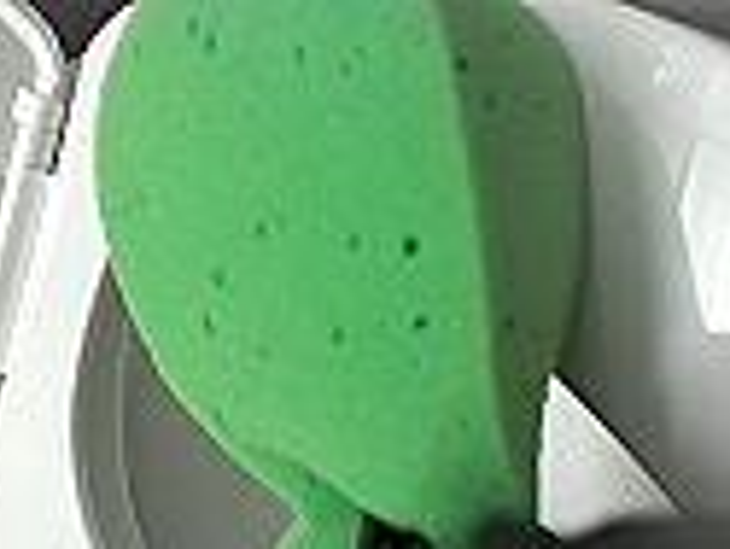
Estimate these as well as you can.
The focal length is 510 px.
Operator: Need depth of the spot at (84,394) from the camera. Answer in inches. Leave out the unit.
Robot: 11.2
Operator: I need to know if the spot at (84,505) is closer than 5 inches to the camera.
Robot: nope
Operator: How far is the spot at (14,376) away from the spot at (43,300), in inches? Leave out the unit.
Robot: 2.1
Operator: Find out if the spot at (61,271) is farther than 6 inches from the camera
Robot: yep
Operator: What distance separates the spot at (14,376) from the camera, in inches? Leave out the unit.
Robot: 11.5
